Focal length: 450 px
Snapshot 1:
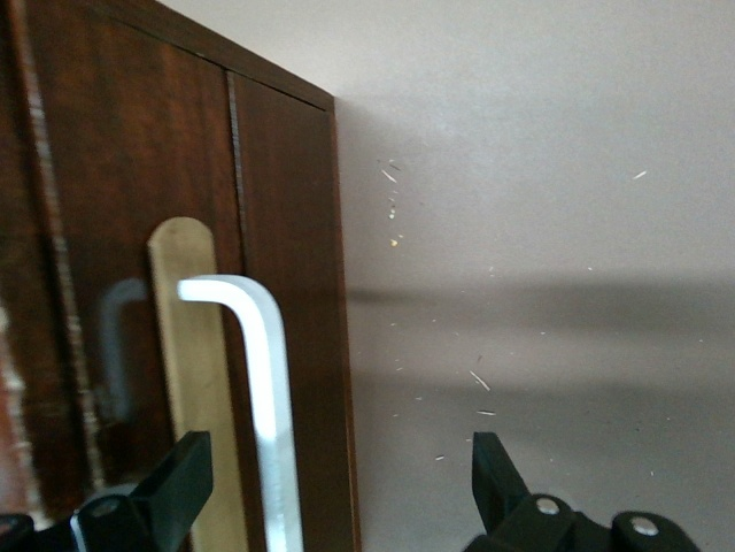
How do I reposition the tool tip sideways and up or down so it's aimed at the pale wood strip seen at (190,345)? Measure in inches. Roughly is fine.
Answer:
left 2 inches; up 2 inches
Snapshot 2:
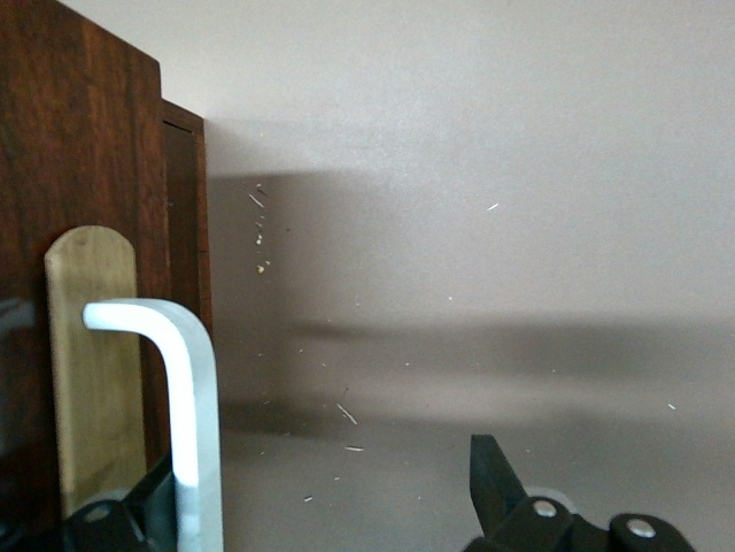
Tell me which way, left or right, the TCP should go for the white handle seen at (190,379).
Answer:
left
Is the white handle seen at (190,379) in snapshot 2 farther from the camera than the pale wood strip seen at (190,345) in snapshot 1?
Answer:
no
